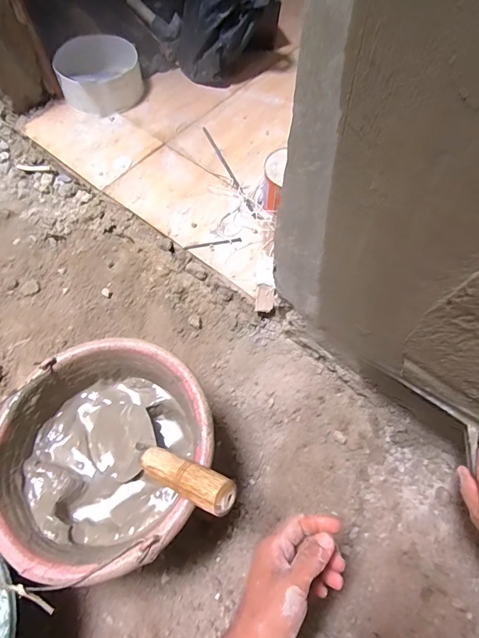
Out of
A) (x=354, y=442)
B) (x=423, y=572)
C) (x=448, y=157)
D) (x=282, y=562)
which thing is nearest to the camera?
(x=448, y=157)

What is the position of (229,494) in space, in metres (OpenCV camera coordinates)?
(-0.009, 0.156, 0.357)

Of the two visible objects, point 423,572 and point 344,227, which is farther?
point 423,572

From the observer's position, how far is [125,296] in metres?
0.711

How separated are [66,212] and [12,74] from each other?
1.148 feet

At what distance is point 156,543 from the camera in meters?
0.384

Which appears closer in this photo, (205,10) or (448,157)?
(448,157)

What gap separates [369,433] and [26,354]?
0.545m

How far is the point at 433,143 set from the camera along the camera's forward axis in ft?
0.888

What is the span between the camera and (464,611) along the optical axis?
1.558 feet

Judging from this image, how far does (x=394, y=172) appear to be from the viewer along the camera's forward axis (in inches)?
12.11

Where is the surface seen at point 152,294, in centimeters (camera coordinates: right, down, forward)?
(-15.5, -4.3, 71.5)

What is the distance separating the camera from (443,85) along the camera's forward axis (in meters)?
0.241

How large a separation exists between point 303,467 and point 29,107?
0.971m

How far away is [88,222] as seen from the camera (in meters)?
0.795

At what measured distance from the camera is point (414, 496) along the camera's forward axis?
21.51 inches

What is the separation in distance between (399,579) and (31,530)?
43.5cm

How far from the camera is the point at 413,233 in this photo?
335 millimetres

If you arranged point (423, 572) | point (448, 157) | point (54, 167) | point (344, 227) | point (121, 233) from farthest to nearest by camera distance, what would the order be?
point (54, 167), point (121, 233), point (423, 572), point (344, 227), point (448, 157)

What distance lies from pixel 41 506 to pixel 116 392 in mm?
152

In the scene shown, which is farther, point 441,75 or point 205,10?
point 205,10

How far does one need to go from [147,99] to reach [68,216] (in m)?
0.358

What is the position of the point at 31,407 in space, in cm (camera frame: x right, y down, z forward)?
(-24.9, 10.6, 48.1)
